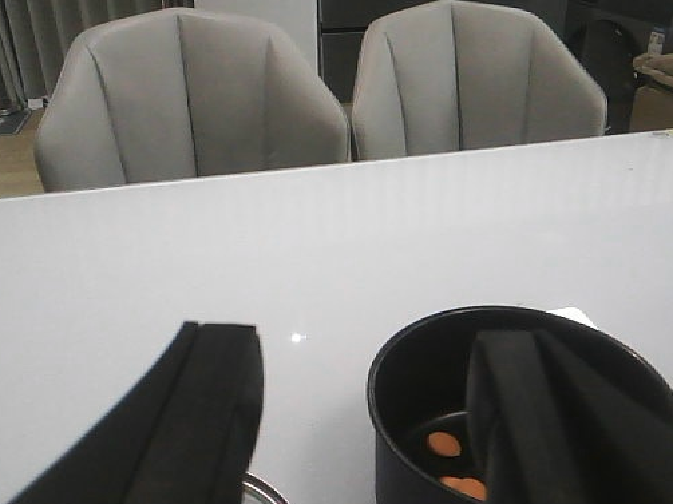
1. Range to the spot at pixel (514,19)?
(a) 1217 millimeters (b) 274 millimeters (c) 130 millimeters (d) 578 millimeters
a
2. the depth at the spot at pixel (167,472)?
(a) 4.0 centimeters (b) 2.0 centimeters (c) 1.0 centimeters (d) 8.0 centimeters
d
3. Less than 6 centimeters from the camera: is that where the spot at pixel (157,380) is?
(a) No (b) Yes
a
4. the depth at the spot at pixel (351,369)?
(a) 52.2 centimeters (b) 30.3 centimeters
a
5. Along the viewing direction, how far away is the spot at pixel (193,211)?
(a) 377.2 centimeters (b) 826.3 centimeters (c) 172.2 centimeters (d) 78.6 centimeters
d
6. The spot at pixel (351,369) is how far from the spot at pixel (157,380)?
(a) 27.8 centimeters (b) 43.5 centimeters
b
